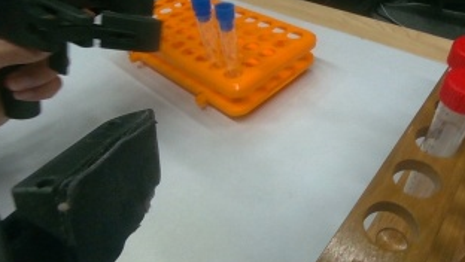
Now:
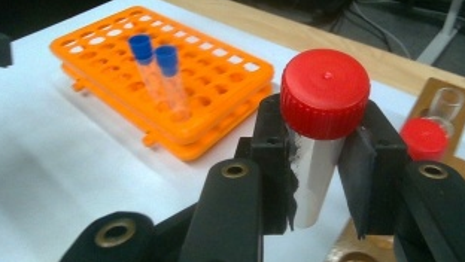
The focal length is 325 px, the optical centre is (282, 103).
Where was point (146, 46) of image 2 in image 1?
[207, 3]
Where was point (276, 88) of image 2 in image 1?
[315, 59]
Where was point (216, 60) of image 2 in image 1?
[261, 30]
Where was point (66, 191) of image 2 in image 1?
hidden
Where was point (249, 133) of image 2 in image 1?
[293, 97]
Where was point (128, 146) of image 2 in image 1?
[181, 107]
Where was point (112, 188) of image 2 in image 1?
[168, 140]
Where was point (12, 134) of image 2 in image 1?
[78, 98]
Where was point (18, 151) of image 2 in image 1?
[84, 110]
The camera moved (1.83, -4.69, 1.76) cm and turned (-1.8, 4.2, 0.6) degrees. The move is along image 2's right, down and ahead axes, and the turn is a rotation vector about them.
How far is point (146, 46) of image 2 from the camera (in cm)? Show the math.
In image 1: (207, 3)
Lens distortion: small
Without the rotation = (207, 3) rotated by (1.8, -4.2, -0.6) degrees = (179, -10)
Parallax in y = -10 - 46 = -56 px
Pixels from centre = -10 - 103 = -113 px
Depth = (focal length * move down - pixels from centre * move ahead) / parallax = (325 * (-4.69) - (-113) * 1.76) / (-56) = (-1524.25 - (-198.88)) / (-56) = -1325.37 / (-56) = 23.7 cm
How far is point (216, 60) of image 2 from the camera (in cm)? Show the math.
In image 1: (261, 30)
Lens distortion: small
Without the rotation = (261, 30) rotated by (1.8, -4.2, -0.6) degrees = (236, 19)
Parallax in y = 19 - 60 = -41 px
Pixels from centre = 19 - 103 = -84 px
Depth = (focal length * move down - pixels from centre * move ahead) / parallax = (325 * (-4.69) - (-84) * 1.76) / (-41) = (-1524.25 - (-147.84)) / (-41) = -1376.41 / (-41) = 33.6 cm
